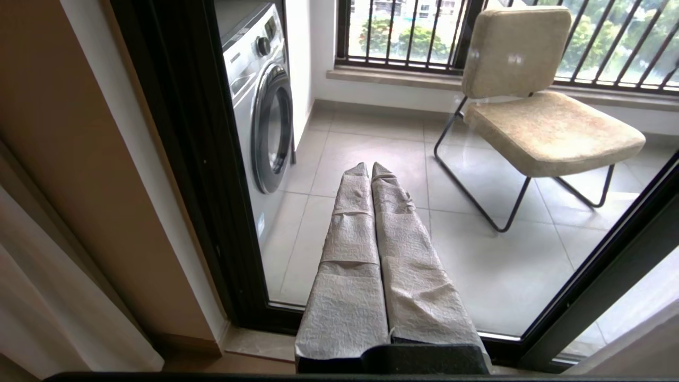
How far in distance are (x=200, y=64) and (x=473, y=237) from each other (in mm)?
1352

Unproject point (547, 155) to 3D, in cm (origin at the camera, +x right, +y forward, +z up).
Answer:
(79.1, 135.9, 18.3)

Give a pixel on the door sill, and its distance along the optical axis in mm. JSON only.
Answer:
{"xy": [254, 344], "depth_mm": 1143}

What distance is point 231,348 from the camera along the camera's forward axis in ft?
3.716

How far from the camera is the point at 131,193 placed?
63.5cm

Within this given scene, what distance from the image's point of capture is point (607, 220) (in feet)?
5.517

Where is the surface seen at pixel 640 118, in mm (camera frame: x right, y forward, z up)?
(1755, 2067, 501)

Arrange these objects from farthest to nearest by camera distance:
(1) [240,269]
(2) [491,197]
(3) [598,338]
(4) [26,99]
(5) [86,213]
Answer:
(2) [491,197] > (3) [598,338] > (1) [240,269] > (5) [86,213] > (4) [26,99]

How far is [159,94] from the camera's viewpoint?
0.591 meters

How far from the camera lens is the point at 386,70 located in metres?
2.160

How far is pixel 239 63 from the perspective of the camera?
97.8 cm

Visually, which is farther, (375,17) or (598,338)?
(375,17)

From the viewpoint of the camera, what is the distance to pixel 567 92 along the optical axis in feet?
6.686

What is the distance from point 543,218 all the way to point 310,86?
1.474 metres

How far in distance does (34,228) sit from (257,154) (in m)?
0.596

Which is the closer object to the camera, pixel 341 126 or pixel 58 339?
pixel 58 339

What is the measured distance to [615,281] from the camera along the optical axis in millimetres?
782

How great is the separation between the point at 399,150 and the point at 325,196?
0.571 m
